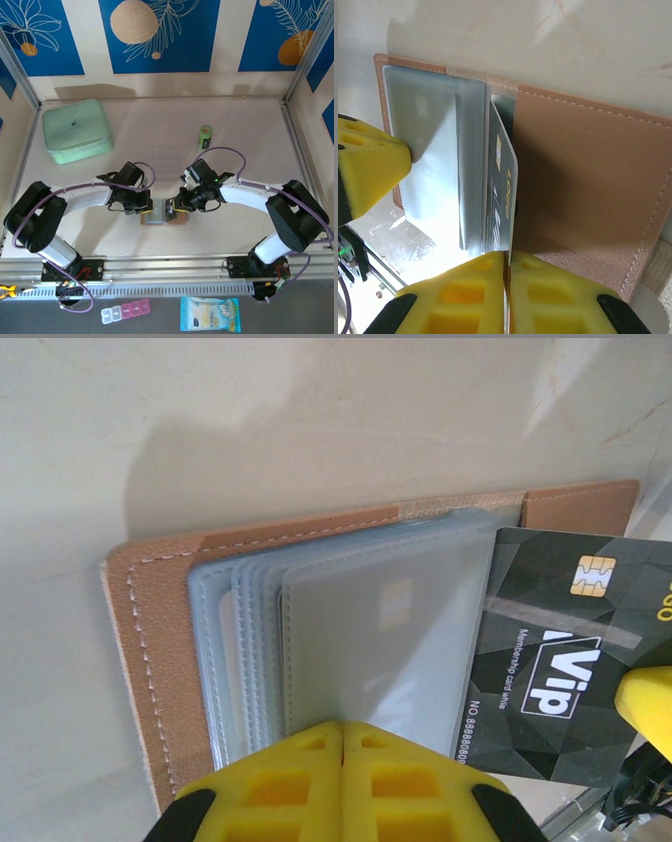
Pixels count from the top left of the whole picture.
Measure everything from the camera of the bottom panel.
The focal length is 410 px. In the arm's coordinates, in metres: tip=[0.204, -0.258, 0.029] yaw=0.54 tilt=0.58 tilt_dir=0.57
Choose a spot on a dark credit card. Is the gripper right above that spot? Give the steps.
Dark credit card: pixel (556, 653)
Spot straight below the gripper: (313, 709)
Offset right in the picture ≈ 0.062 m
Offset up in the picture ≈ 0.007 m
Picture right, in the arm's axes = (cos(yaw), sin(yaw)) = (cos(0.54), sin(0.54)) = (0.858, 0.514)
Picture up, in the arm's axes = (-sin(yaw), cos(yaw)) = (-0.514, 0.858)
Move = offset right × picture right + offset up × picture up = 0.062 × (0.858, 0.514) + 0.007 × (-0.514, 0.858) = (0.050, 0.038) m
New position = tip + move = (0.204, -0.258) + (0.050, 0.038) = (0.254, -0.220) m
Length of the move = √(0.050² + 0.038²) = 0.063 m
Lined up (within 0.02 m)? 0.063 ≥ 0.02, so no
